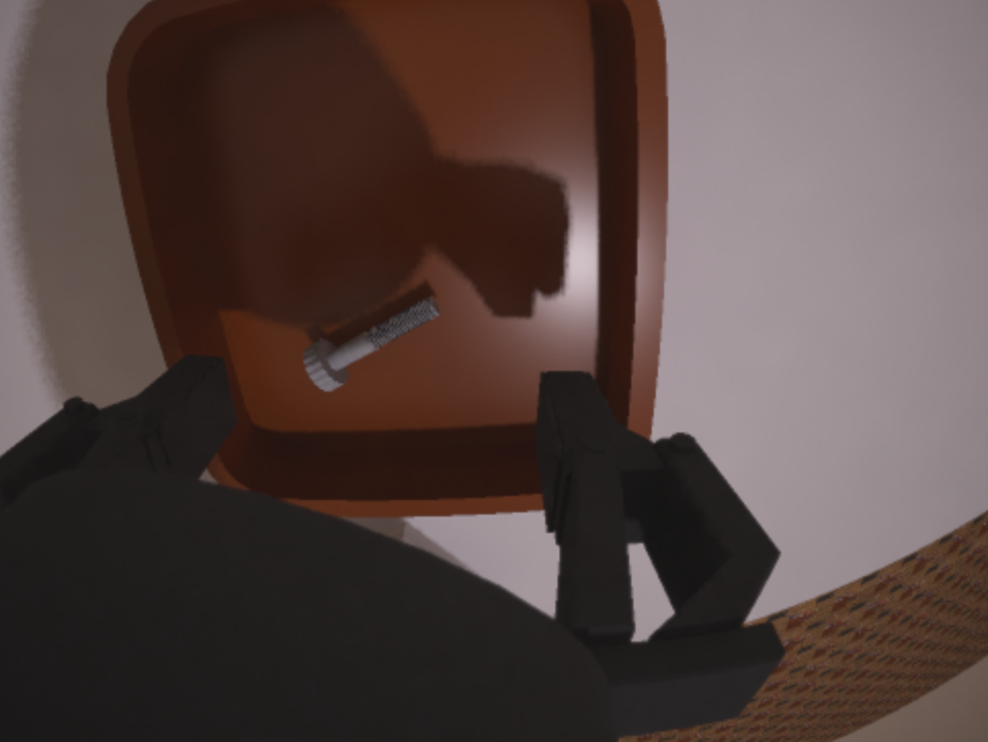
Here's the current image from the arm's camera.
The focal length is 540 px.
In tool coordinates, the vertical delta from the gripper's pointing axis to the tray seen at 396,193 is 0.04 m up.
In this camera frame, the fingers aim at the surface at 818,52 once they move up.
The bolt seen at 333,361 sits 0.04 m from the gripper's fingertips.
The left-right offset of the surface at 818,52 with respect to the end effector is 0.12 m to the right.
